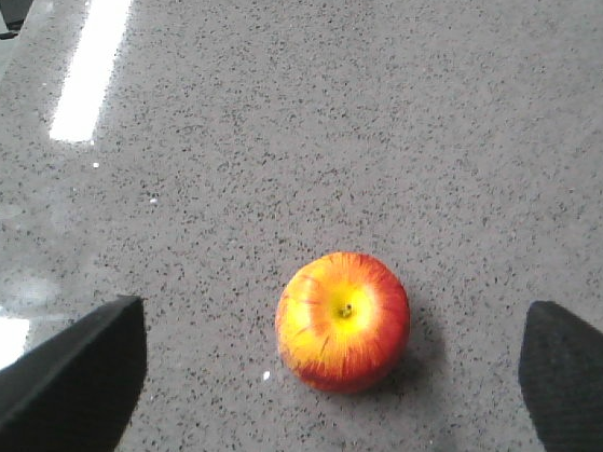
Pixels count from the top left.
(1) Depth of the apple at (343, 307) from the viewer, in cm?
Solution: around 27.4 centimetres
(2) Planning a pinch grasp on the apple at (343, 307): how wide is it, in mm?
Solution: around 69 millimetres
